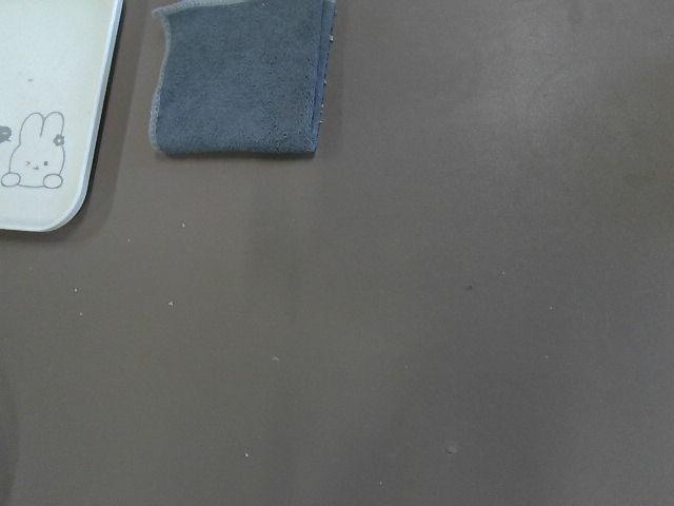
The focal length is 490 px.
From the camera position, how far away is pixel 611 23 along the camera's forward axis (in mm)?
299

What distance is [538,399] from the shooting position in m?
0.273

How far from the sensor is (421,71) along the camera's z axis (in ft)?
1.060

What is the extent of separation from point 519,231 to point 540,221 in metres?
0.013

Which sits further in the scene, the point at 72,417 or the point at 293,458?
the point at 72,417

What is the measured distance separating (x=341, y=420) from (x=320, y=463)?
29mm

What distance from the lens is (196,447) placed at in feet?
1.035

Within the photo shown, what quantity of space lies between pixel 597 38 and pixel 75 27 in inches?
15.60

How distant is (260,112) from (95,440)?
252 mm

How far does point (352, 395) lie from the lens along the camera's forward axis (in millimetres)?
298

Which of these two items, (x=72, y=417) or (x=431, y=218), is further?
(x=72, y=417)

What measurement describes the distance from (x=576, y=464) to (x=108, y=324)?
310mm

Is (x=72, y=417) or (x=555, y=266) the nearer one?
(x=555, y=266)

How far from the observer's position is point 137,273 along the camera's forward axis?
34.8 cm

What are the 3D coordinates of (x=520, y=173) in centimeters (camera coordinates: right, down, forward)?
(11.1, -4.7, 29.6)

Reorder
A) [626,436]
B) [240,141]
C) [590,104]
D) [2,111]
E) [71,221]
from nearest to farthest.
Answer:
1. [626,436]
2. [590,104]
3. [240,141]
4. [71,221]
5. [2,111]

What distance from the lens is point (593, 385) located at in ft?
0.878

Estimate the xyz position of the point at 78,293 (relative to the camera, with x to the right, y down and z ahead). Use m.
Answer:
(-0.191, 0.031, 0.357)

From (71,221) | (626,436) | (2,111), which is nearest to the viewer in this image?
(626,436)

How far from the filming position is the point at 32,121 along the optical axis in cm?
39.5

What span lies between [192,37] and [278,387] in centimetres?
26.1

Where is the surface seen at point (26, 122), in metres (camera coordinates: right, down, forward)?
(-0.254, -0.105, 0.396)

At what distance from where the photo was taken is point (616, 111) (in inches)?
11.38
